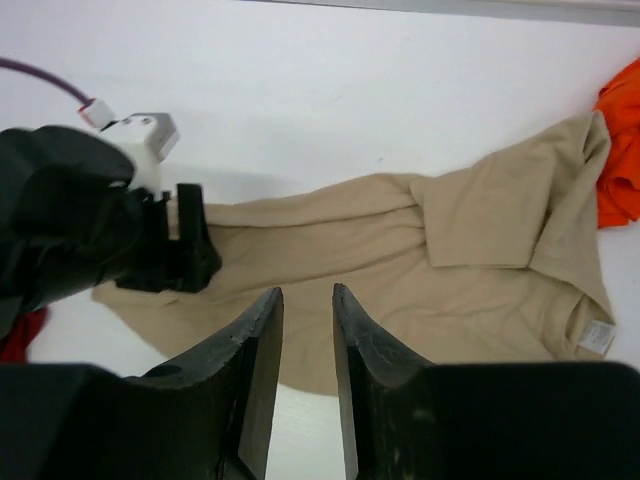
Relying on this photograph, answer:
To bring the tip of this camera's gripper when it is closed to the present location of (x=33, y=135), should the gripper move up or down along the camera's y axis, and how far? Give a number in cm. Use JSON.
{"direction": "up", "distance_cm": 7.8}

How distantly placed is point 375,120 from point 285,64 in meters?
0.143

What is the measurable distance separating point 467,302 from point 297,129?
283mm

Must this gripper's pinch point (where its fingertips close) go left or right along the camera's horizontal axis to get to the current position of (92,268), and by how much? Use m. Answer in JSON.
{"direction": "left", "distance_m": 0.152}

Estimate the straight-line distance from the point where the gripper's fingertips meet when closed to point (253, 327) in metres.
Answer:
0.049

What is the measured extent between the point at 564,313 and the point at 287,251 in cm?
30.1

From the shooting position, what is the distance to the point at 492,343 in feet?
1.334

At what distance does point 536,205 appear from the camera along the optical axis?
417 mm

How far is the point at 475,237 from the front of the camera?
424mm

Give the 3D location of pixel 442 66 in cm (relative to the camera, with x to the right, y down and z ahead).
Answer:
(14.2, -20.8, 46.4)

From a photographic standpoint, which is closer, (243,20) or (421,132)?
(421,132)

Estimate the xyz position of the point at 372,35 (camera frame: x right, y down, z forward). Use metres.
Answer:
(0.063, -0.258, 0.488)

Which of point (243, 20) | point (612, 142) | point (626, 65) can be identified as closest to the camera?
point (612, 142)

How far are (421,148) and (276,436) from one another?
0.363 meters

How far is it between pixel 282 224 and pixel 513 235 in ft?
0.840

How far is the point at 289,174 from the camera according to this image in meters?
0.480

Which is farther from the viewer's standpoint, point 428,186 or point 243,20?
point 243,20

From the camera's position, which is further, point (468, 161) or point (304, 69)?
point (304, 69)

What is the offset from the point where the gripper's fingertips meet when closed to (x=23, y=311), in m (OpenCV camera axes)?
(-0.173, 0.022, 0.084)

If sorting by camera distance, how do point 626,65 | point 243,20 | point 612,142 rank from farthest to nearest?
1. point 243,20
2. point 626,65
3. point 612,142

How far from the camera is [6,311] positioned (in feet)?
0.723

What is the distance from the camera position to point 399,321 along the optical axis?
0.429 metres

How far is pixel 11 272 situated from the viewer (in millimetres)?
215

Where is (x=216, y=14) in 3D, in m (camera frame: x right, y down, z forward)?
(-0.145, -0.314, 0.539)

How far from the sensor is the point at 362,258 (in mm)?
447

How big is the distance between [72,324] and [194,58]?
15.28 inches

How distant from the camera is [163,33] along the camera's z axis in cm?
55.1
